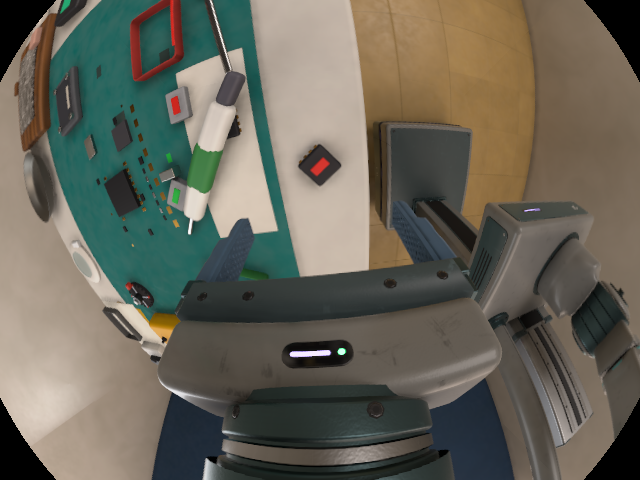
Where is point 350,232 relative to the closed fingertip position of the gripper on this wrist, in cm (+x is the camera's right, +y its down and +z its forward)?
(5.6, 0.1, 23.5)

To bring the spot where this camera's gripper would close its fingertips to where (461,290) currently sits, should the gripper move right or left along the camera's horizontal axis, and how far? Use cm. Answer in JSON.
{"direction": "right", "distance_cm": 4.8}

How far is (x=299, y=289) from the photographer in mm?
73

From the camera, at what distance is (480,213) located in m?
1.20

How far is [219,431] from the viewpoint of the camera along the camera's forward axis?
138.8 centimetres

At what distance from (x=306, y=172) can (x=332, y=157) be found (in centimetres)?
4.6

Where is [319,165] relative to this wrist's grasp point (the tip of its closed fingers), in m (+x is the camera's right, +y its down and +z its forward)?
(-0.002, -0.097, 0.147)

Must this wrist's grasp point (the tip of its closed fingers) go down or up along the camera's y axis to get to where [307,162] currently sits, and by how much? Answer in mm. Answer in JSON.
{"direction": "up", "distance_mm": 102}

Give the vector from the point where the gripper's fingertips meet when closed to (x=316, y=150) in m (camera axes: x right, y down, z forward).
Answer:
(-0.006, -0.117, 0.137)

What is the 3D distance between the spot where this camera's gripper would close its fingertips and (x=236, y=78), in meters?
0.22

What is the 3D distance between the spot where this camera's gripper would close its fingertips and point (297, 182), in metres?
0.20

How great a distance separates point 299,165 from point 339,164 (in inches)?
2.40

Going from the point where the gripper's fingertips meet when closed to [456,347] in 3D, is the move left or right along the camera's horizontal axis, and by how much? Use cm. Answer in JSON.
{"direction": "right", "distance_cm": 3.6}

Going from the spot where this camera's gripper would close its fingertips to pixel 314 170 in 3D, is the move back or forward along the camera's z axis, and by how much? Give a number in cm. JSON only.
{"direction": "forward", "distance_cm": 15.1}

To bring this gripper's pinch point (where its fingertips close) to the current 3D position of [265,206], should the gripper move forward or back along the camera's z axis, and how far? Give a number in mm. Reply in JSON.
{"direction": "forward", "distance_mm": 194}

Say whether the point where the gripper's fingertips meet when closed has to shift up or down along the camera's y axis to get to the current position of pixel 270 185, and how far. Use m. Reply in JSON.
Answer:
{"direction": "up", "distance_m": 0.074}

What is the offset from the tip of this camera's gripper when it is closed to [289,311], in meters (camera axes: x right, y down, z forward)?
(-0.011, 0.038, -0.098)

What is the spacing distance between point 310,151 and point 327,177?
0.05 metres

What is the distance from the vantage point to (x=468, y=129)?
2.289 feet

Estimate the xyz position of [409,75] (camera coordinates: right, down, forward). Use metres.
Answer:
(0.441, -0.811, 0.777)
